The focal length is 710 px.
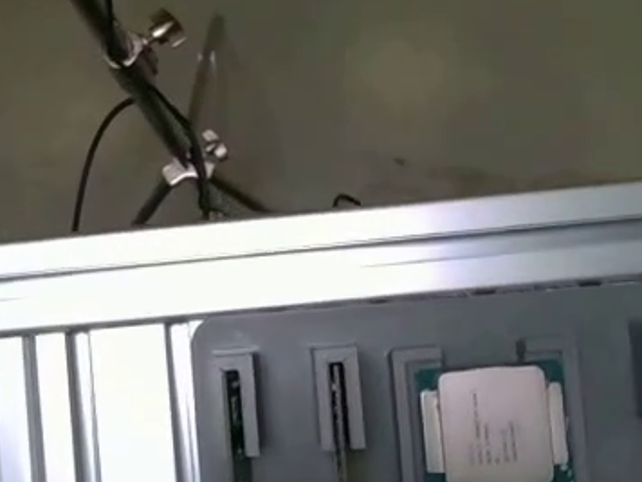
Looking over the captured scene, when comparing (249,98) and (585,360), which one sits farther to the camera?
(249,98)

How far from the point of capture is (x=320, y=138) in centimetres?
116.5

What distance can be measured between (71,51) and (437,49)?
0.599m

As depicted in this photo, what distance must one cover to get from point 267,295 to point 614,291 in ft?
0.423

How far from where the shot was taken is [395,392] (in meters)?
0.256

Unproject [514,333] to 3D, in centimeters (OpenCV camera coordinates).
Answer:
(7.1, 3.5, 27.0)

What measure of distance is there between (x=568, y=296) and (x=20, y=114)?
1079 millimetres

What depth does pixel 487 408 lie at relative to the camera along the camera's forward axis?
0.824 ft

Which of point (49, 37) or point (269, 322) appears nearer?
point (269, 322)

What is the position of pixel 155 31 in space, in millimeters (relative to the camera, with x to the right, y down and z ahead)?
(-111, -138, 478)

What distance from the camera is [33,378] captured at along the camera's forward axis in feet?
0.867

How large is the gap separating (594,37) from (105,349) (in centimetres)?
114.2

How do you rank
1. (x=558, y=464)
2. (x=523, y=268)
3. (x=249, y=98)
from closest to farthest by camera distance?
(x=558, y=464) → (x=523, y=268) → (x=249, y=98)

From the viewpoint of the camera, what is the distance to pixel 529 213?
284mm

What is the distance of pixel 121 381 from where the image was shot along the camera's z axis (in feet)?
0.872

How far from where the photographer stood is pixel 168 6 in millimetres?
1201

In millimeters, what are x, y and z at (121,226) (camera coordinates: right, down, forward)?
(-320, -23, 1120)

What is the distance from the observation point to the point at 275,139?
3.809 ft

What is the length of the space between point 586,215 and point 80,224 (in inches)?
38.11

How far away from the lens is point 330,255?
280 millimetres

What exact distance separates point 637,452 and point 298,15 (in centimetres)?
105.3

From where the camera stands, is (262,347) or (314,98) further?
(314,98)

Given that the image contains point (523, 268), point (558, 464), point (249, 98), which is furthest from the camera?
point (249, 98)
